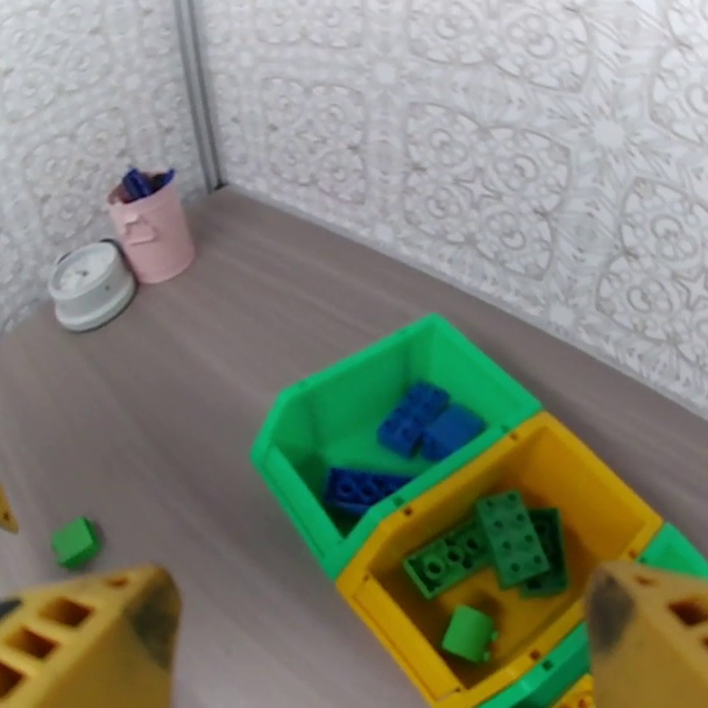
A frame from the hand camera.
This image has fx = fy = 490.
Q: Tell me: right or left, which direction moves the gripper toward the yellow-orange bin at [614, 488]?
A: right
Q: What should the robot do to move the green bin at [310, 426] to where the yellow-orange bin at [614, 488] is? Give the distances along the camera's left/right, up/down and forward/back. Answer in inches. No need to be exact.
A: right: 8 / down: 1 / back: 3
